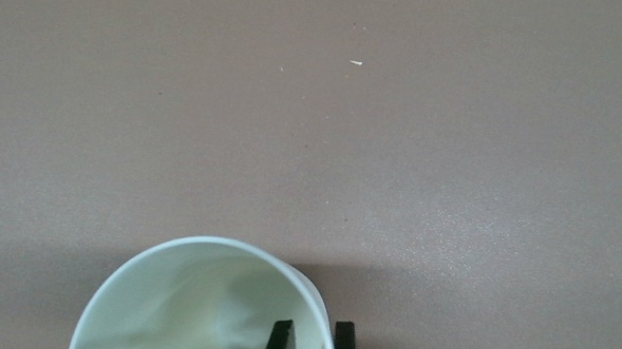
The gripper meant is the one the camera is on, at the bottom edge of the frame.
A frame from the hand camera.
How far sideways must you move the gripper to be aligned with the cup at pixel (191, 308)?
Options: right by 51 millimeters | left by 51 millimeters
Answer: left by 51 millimeters
